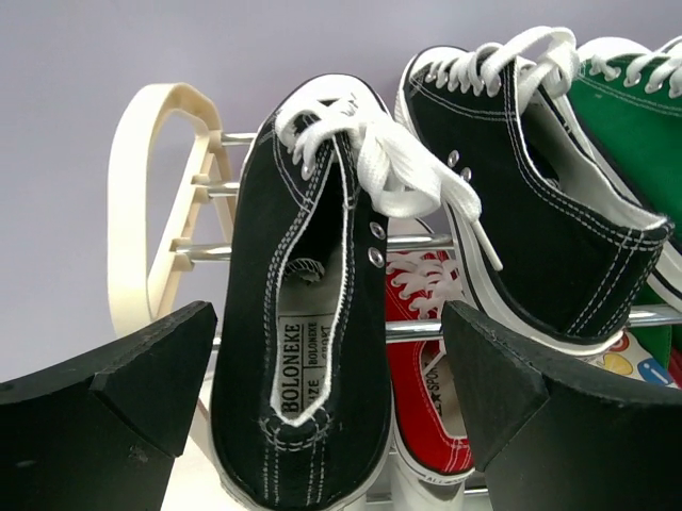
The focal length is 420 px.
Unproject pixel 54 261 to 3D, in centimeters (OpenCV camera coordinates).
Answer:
(-25.5, 0.0, 36.4)

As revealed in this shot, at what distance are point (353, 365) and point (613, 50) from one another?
291mm

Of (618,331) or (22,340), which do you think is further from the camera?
(22,340)

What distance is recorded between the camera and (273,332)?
12.9 centimetres

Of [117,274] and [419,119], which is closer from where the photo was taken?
[117,274]

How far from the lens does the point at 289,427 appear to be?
0.372ft

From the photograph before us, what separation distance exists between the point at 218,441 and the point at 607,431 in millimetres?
105

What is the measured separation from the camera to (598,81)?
10.71 inches

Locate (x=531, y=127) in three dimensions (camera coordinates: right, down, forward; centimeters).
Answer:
(8.6, -6.2, 19.1)

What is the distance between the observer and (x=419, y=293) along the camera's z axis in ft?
1.077

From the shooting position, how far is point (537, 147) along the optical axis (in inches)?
7.45

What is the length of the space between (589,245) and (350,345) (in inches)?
3.33

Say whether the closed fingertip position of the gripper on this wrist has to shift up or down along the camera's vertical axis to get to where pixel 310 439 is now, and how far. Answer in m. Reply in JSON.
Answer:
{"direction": "down", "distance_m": 0.032}

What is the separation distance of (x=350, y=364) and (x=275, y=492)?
1.59 inches

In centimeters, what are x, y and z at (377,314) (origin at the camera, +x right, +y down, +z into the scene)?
(1.1, 1.8, 14.2)

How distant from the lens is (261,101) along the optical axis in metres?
0.315

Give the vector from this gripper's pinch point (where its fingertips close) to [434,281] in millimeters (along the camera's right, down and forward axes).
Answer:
(78, 0, 183)

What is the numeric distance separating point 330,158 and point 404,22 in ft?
0.696

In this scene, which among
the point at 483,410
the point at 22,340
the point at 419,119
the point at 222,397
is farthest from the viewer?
the point at 22,340

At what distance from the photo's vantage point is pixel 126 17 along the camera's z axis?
0.839 feet

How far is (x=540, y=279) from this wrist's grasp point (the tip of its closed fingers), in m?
0.079

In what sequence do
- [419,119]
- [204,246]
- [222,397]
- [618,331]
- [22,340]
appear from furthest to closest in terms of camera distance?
[22,340] > [419,119] > [204,246] > [618,331] > [222,397]

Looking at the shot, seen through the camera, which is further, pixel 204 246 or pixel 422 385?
pixel 422 385

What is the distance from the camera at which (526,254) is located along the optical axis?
0.158 metres

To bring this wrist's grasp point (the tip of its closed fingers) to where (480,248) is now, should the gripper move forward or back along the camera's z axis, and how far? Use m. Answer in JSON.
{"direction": "forward", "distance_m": 0.032}

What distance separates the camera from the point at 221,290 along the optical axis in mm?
446

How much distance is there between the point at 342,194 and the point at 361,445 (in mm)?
83
